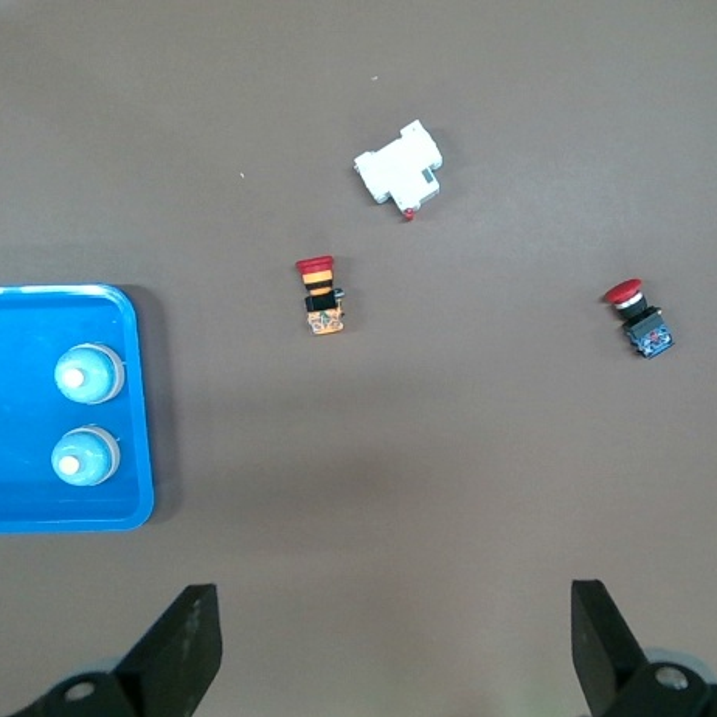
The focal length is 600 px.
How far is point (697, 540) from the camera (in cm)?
67.1
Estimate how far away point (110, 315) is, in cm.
63.6
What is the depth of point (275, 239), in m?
0.626
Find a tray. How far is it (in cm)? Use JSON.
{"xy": [2, 412], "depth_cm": 65.4}
